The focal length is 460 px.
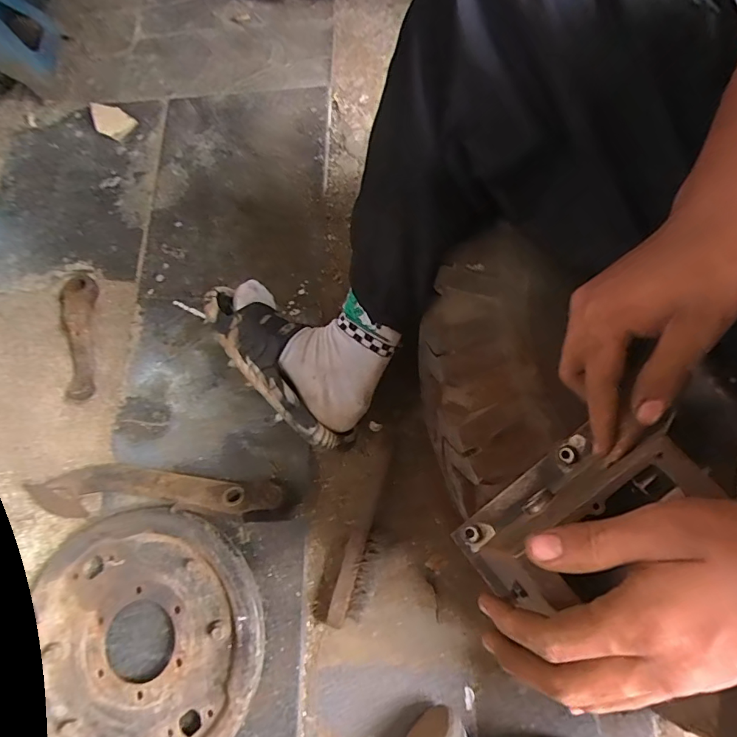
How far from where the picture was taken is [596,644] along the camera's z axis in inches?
8.42

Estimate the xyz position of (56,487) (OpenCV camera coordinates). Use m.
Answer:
(-0.382, 0.146, 0.563)

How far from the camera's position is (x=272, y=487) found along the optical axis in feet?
1.849

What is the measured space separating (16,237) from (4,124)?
0.235m

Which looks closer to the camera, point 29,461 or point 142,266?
point 29,461

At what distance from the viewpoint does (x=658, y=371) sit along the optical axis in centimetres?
27.2

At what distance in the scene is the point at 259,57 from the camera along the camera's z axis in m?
0.776

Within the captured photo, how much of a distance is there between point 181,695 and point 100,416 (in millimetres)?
365

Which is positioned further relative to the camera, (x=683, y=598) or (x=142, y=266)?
(x=142, y=266)

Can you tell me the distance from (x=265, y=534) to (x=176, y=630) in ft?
0.461

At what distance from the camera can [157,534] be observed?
56.8cm

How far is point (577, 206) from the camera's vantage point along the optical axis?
1.372ft

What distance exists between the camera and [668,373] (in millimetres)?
270

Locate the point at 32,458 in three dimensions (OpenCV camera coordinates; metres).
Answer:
(-0.453, 0.122, 0.620)

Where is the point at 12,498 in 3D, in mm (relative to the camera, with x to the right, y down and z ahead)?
(-468, 171, 604)

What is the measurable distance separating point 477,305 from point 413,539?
306 millimetres

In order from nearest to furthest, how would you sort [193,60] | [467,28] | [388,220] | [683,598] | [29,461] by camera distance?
1. [683,598]
2. [467,28]
3. [388,220]
4. [29,461]
5. [193,60]

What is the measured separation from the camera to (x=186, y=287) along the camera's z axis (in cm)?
68.8

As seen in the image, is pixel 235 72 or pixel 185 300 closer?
pixel 185 300

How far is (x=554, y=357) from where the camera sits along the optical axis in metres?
0.421

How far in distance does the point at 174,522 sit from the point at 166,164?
554mm

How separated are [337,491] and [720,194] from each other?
0.493 meters

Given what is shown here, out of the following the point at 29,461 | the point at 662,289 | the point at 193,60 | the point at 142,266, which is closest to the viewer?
the point at 662,289
